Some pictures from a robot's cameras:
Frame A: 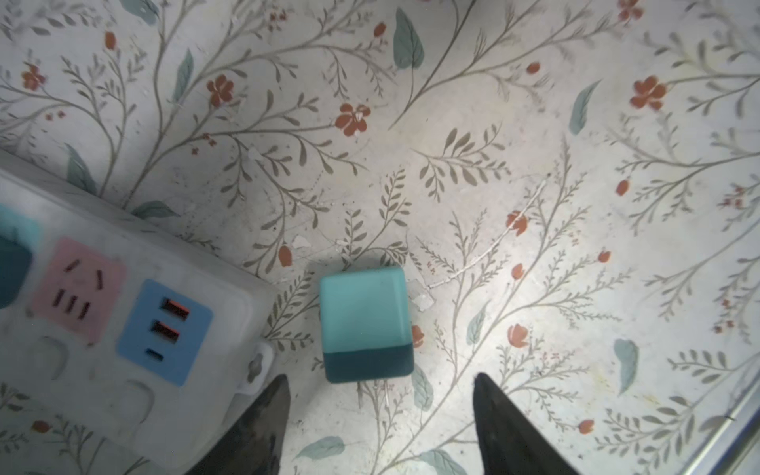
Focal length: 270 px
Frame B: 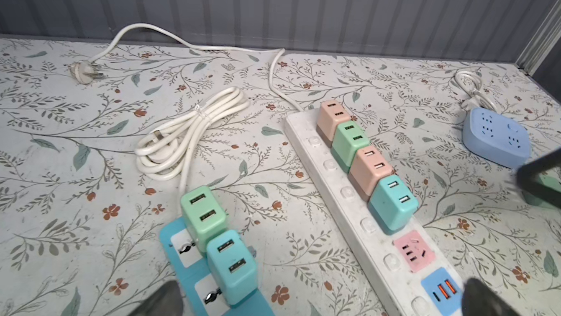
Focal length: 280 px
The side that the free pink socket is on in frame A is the left.
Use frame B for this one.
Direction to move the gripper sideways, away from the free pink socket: left.
